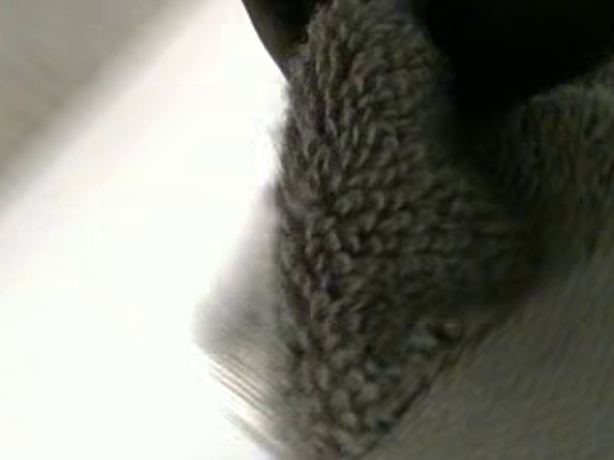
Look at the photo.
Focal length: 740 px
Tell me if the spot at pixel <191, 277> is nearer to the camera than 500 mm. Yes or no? Yes
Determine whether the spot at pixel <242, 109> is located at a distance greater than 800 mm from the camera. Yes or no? No
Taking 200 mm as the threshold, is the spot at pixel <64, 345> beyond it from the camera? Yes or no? Yes
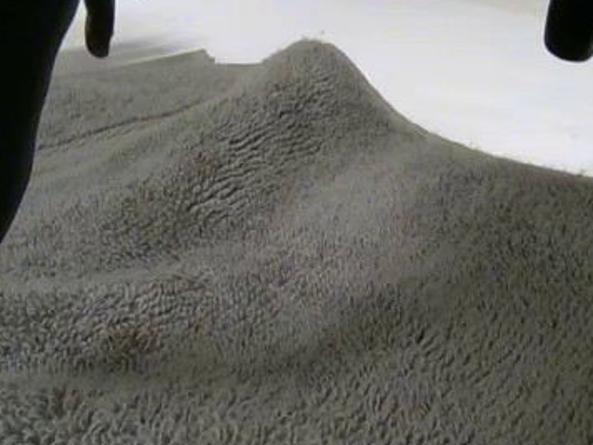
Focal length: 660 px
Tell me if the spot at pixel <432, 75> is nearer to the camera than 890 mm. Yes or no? Yes
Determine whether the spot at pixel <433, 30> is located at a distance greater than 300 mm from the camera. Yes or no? Yes
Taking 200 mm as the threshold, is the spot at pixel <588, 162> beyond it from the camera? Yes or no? Yes
